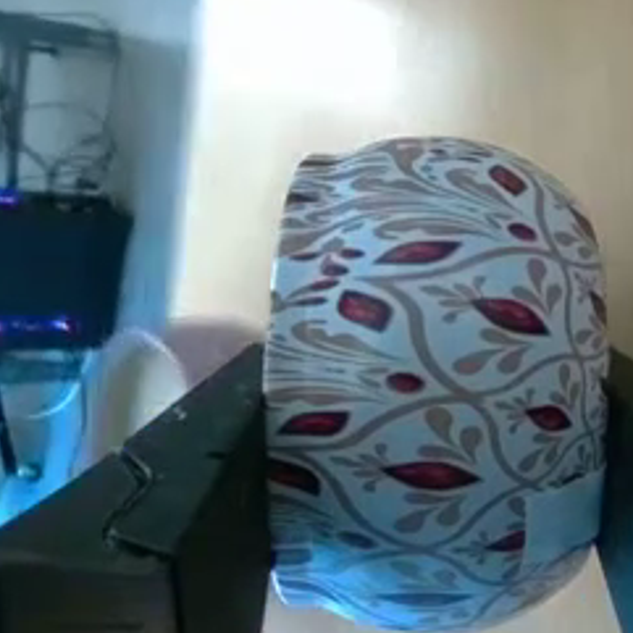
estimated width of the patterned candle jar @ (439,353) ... 1.4 inches
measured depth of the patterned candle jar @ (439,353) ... 3.4 inches
